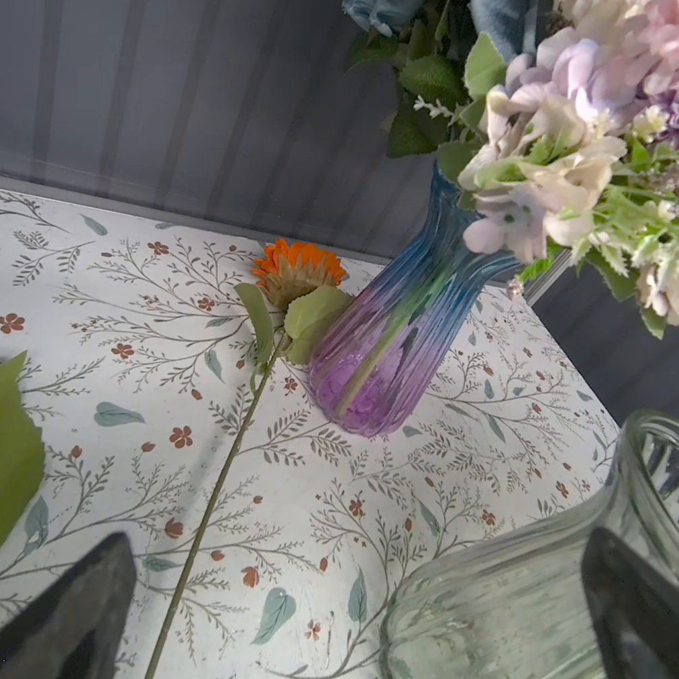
[request] How far are the gripper fingertips from the blue-and-purple vase located at x=381, y=348? Use centimeters. Roughly is fine. Tell me briefly.
[reply] About 27 cm from the blue-and-purple vase located at x=381, y=348.
[request] gripper to the orange flower located at x=298, y=268: go left or go right? Tell me briefly.
[reply] Left, I think.
[request] What's the z-distance of the orange flower located at x=298, y=268 from the camera? Use centimeters. Roughly is fine. Tell me briefly.
[reply] Maybe 43 cm.
